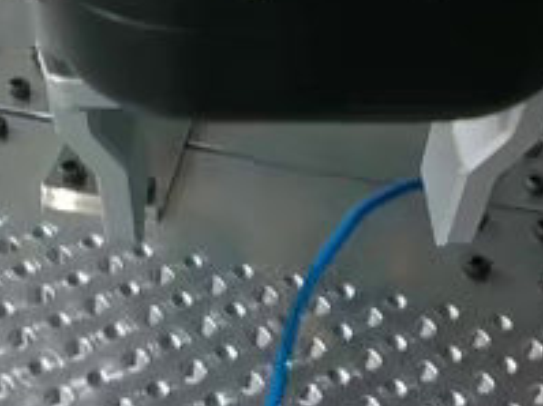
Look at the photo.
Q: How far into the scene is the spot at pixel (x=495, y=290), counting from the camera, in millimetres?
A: 333 millimeters.
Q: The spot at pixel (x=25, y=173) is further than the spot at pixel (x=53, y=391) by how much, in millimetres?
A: 73 millimeters.
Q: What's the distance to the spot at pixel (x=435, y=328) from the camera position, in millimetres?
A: 314 millimeters.
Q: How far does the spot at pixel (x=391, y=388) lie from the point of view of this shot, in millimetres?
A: 291 millimeters.
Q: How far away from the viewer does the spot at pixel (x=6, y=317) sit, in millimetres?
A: 288 millimeters.
